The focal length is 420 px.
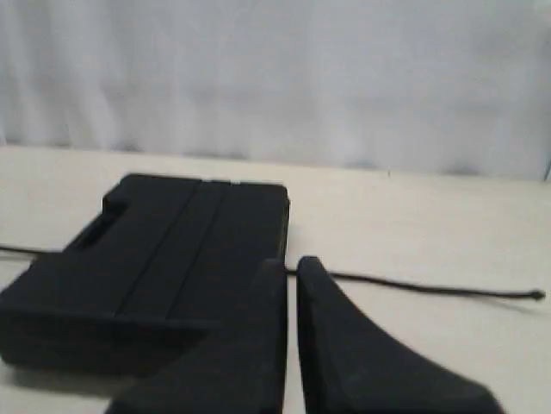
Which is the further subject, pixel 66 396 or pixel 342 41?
pixel 342 41

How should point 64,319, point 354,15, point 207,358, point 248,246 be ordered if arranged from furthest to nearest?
point 354,15, point 248,246, point 64,319, point 207,358

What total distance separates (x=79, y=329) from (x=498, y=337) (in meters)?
0.365

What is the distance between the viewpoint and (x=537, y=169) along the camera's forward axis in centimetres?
72.2

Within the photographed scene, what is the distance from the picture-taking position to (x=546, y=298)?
46.1 centimetres

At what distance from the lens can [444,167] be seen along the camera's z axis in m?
0.730

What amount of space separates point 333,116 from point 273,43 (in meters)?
0.151

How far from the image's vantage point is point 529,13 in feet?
1.990

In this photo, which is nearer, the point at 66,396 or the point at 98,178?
the point at 66,396

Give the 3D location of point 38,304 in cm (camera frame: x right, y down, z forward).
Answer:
(-17.0, 8.3, 30.8)

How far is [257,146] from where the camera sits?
73.3 cm

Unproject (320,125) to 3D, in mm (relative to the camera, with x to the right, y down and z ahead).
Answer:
(77, -105, 708)

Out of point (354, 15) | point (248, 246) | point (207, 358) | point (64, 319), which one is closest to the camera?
point (207, 358)

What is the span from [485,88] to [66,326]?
25.43 inches

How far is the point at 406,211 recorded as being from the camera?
1.992 feet

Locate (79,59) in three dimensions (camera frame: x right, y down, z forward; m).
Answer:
(-0.310, -0.206, 0.681)

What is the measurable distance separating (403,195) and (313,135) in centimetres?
17.7

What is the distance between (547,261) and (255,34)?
50.0 cm

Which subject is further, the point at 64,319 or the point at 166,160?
the point at 166,160

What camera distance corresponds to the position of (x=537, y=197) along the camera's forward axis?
26.93 inches

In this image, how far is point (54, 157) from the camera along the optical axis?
677 millimetres

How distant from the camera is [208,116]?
2.341 feet

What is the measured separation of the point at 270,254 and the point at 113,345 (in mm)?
144
